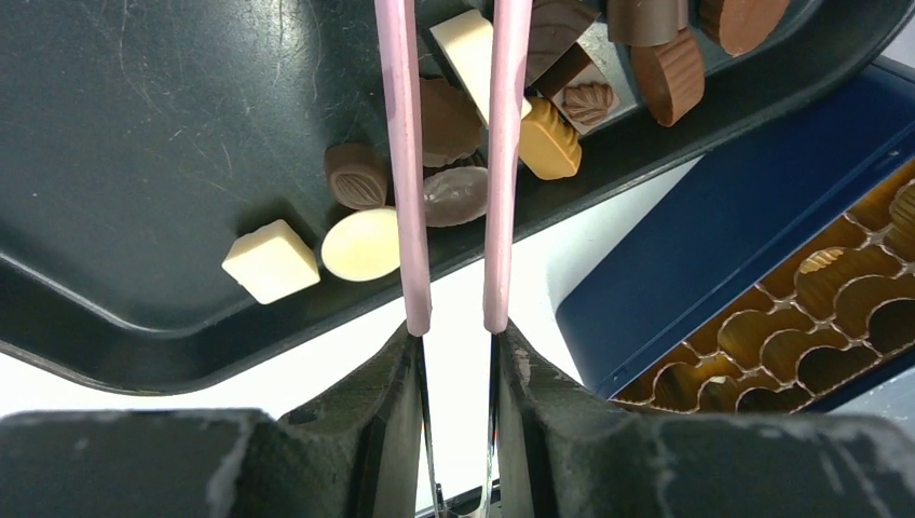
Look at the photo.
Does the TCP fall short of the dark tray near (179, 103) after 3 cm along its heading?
Yes
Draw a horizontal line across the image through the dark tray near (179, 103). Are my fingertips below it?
Yes
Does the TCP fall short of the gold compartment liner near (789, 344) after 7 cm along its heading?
No
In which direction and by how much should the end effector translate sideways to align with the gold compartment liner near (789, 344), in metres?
0.190 m to the right
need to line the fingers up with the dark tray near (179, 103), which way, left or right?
Left
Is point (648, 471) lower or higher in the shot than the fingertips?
Lower
